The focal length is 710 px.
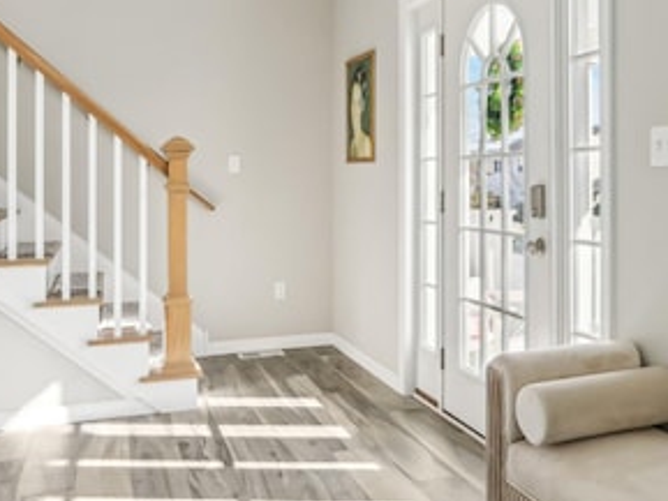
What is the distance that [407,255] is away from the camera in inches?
146

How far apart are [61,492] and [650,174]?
2.34 meters

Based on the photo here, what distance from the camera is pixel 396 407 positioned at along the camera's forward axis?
3.60 m

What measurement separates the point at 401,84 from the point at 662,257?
205 cm

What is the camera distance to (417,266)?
12.2 ft

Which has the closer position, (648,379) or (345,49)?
(648,379)

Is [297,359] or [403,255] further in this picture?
[297,359]

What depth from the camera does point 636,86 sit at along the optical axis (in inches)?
78.9

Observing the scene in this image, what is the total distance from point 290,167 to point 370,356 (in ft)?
4.68

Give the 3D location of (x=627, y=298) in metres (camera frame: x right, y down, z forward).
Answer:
(0.90, 0.15, 2.11)

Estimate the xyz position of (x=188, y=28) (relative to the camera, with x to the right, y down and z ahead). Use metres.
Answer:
(-0.93, -1.45, 4.58)

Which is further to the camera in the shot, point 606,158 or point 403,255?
point 403,255

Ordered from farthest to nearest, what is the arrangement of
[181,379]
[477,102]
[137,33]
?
[137,33]
[181,379]
[477,102]

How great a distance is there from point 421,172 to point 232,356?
1881mm

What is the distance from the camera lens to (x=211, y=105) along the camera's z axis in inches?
184

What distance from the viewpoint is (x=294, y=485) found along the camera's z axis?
2.75 metres

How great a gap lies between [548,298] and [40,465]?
6.96 ft

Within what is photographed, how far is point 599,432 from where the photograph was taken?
1811mm

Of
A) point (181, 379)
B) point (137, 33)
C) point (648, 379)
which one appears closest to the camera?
point (648, 379)

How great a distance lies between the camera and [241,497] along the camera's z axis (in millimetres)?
2682

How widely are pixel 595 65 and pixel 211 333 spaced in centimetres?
324

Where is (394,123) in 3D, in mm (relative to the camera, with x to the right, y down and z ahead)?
(339, -706, 3822)

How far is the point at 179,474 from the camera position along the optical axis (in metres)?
2.91
